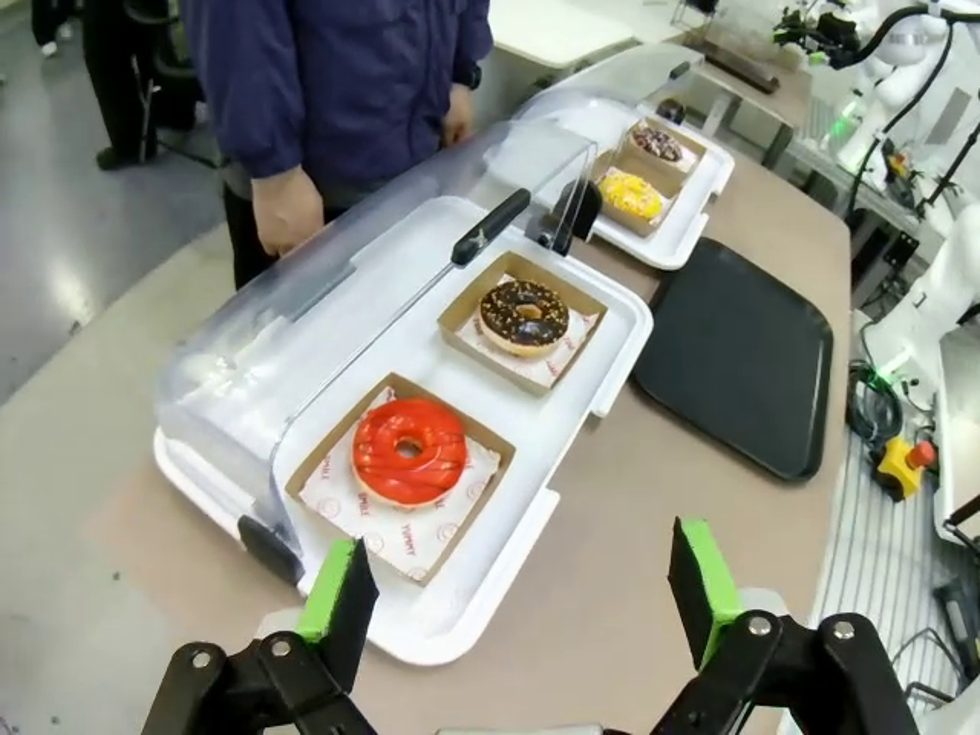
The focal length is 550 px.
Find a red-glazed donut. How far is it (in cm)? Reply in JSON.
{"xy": [417, 424], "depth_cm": 44.2}
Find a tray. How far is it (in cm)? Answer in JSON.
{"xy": [431, 623], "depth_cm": 38.5}
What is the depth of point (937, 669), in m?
0.581
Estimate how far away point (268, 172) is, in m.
0.505
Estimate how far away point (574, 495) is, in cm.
48.8
